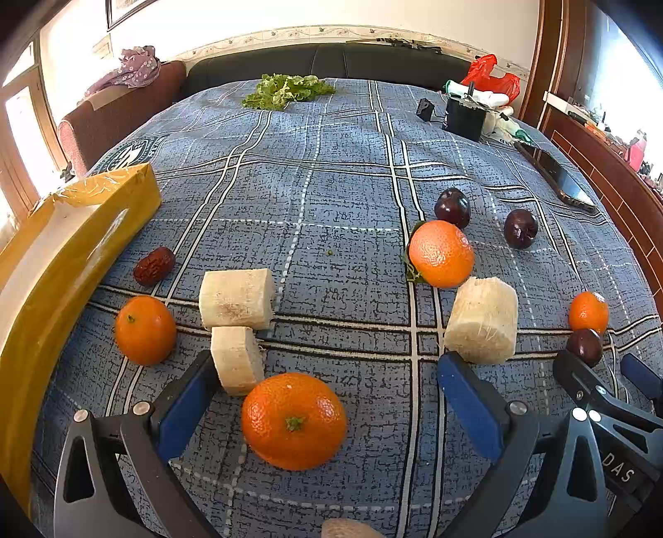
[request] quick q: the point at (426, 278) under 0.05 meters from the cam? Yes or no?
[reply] No
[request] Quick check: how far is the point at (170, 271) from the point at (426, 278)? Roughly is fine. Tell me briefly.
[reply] ~0.15 meters
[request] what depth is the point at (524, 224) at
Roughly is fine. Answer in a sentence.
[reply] The camera is 0.14 meters from the point at (524, 224).
